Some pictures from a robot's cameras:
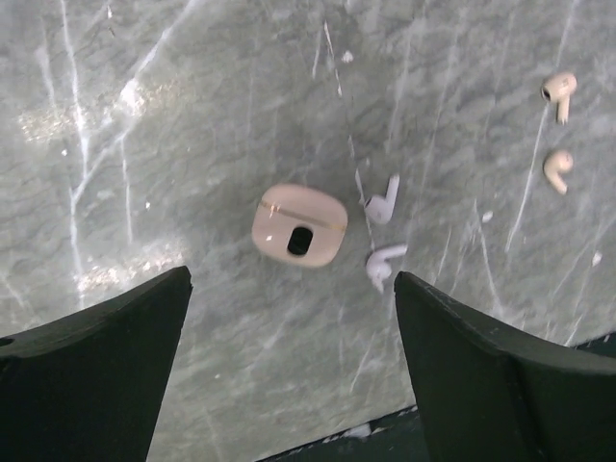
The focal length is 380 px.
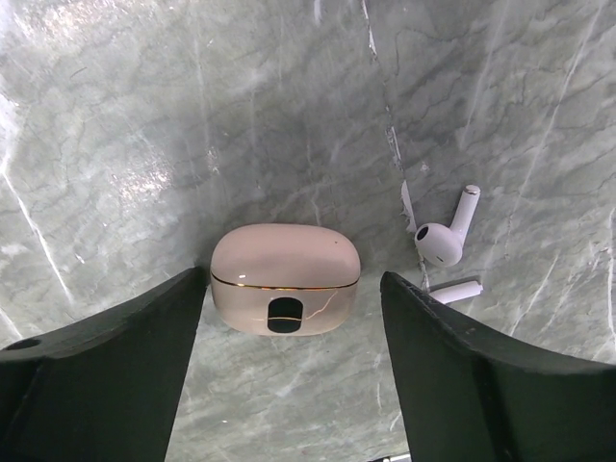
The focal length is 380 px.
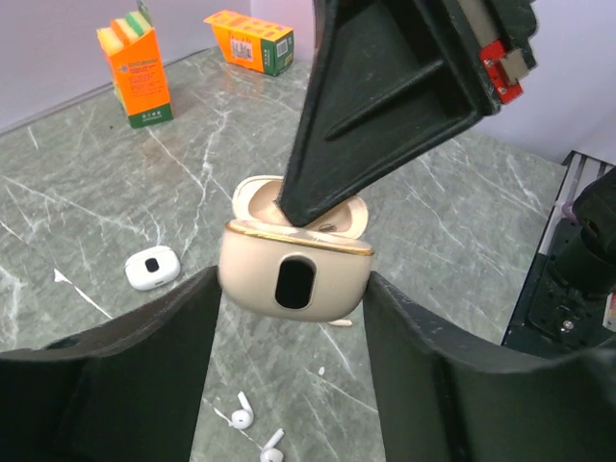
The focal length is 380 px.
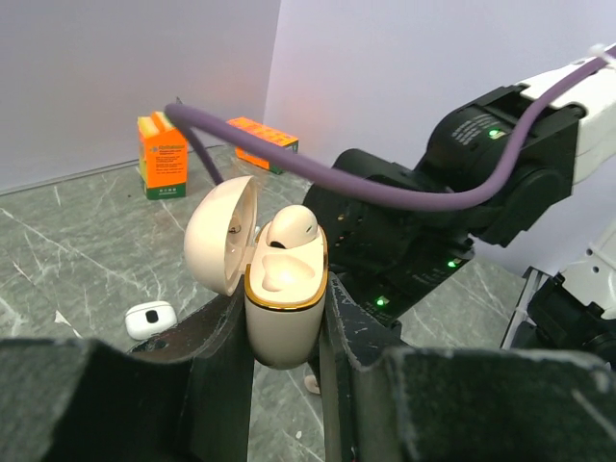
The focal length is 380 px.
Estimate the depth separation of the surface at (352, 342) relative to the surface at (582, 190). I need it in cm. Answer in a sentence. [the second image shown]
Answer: Relative to the surface at (582, 190), the surface at (352, 342) is further back by 3.8 centimetres.
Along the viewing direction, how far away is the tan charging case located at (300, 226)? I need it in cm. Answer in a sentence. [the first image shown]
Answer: By my estimate, the tan charging case located at (300, 226) is 21.2 centimetres from the camera.
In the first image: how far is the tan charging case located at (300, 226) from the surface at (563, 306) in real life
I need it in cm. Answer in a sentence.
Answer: Between the surface at (563, 306) and the tan charging case located at (300, 226), the distance is 23.0 centimetres.
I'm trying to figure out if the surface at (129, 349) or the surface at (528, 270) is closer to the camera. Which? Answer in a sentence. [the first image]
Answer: Comparing how far the surface at (129, 349) and the surface at (528, 270) are from the camera, the nearer is the surface at (129, 349).
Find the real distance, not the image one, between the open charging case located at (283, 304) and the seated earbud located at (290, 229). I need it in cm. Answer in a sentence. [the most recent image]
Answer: The straight-line distance between the open charging case located at (283, 304) and the seated earbud located at (290, 229) is 2.9 centimetres.
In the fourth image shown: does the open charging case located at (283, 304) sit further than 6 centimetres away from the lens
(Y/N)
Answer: Y.
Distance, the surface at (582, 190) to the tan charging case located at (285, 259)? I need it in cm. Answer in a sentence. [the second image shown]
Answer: distance from the surface at (582, 190) to the tan charging case located at (285, 259) is roughly 11.6 centimetres
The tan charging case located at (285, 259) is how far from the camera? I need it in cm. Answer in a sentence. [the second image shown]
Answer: The depth of the tan charging case located at (285, 259) is 12.6 centimetres.
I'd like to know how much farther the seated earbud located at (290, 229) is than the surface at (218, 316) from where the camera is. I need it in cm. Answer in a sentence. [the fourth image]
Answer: The distance from the camera to the seated earbud located at (290, 229) minus the distance to the surface at (218, 316) comes out to 2.0 centimetres.
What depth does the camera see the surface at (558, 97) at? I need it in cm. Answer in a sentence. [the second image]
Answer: The surface at (558, 97) appears at a camera distance of 12.2 centimetres.
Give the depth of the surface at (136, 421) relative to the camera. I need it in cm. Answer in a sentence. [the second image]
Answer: Along the camera's viewing axis, the surface at (136, 421) is 9.3 centimetres out.
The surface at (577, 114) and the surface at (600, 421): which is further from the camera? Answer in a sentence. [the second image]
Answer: Between the surface at (577, 114) and the surface at (600, 421), the object deeper in the scene is the surface at (577, 114).
